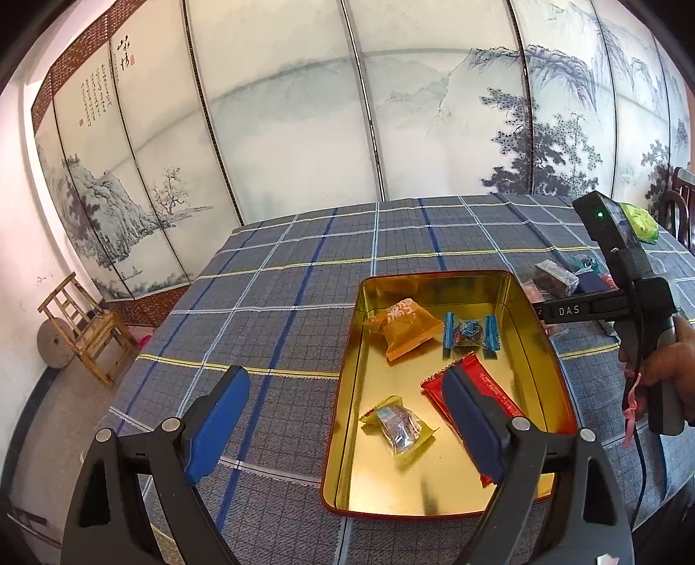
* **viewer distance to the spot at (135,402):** 0.263 meters
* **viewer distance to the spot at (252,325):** 0.349 meters
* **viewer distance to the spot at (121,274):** 1.158 meters
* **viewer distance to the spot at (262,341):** 0.321 meters
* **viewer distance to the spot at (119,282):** 1.200 meters
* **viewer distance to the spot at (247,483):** 0.178 meters
